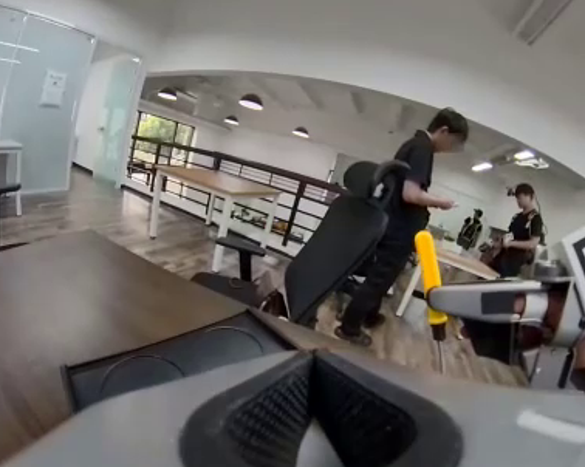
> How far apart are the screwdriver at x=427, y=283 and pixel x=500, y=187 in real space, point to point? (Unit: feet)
17.8 feet
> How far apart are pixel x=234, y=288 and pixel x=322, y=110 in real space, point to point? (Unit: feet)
13.3 feet
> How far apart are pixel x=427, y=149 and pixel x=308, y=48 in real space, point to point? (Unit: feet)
7.0 feet
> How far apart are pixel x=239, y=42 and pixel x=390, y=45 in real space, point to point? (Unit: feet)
6.3 feet
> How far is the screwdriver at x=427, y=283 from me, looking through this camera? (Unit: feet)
0.7 feet
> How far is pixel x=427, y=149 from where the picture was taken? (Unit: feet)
3.8 feet
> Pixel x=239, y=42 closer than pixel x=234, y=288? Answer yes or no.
No
